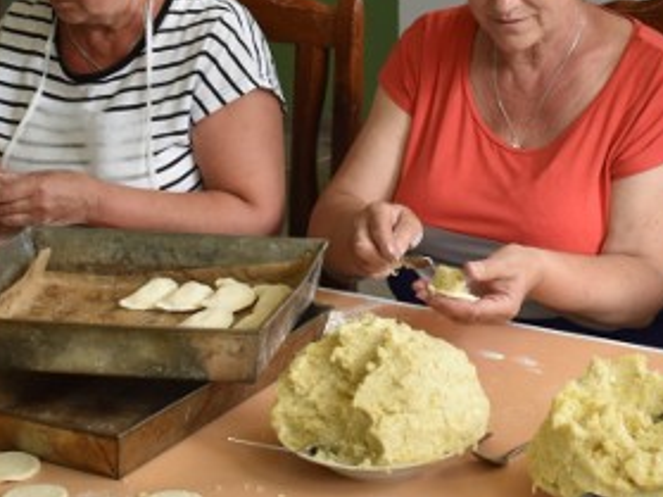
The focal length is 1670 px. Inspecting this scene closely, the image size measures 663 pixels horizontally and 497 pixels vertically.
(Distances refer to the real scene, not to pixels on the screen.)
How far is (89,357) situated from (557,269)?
0.69m

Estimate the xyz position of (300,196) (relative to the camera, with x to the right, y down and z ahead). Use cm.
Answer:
(-6, -10, 307)

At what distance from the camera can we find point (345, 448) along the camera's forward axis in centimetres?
193

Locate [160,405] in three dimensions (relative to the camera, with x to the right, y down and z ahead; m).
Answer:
(-0.21, 0.19, 2.05)

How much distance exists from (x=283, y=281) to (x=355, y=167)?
446mm

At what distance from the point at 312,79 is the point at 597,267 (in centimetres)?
80

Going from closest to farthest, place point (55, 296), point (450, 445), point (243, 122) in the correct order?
point (450, 445), point (55, 296), point (243, 122)

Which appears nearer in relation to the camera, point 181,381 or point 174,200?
point 181,381

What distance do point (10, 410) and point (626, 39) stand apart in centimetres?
113

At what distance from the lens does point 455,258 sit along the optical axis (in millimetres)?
2600

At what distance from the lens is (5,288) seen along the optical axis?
231 cm

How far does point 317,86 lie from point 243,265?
0.71 metres

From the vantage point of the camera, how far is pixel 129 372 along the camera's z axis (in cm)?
199

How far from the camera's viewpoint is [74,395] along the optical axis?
2.11 m

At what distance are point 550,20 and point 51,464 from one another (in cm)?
102

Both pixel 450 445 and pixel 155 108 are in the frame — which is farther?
pixel 155 108

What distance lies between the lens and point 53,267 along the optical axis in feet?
7.89

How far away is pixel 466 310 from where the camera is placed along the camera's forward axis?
2214 mm

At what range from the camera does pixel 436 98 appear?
266 cm

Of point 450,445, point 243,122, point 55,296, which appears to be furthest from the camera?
point 243,122

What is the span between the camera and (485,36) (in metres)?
2.66

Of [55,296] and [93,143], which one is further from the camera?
[93,143]

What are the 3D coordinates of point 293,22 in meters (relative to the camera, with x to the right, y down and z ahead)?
(-0.07, -0.41, 3.01)
